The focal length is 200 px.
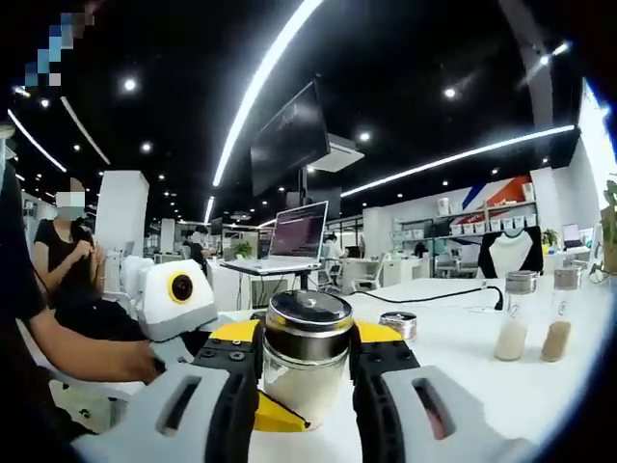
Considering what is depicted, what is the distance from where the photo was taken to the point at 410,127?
2.830m

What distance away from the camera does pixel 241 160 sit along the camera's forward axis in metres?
4.049

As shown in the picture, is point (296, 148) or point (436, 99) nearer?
point (296, 148)

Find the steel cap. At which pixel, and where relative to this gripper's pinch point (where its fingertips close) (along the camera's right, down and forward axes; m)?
[308,323], offset (-0.010, -0.012, -0.039)

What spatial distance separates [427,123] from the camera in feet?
8.572

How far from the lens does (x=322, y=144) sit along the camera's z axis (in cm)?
64.0

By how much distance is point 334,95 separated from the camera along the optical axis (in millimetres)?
2348

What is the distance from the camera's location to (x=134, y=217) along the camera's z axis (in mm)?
3351

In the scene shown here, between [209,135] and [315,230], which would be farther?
[209,135]

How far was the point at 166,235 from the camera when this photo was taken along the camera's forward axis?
5444 mm

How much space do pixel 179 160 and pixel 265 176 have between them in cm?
398.6

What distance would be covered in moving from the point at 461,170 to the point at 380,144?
2449 mm

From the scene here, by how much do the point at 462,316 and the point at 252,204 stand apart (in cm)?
579.6

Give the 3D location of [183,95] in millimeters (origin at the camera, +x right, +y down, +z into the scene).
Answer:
(-1734, -1909, 2002)

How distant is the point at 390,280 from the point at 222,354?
3.551 metres

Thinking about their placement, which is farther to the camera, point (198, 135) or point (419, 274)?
point (419, 274)

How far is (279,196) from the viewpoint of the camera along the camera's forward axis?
552.0 centimetres

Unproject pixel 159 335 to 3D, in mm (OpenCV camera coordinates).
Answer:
(-116, 82, 114)
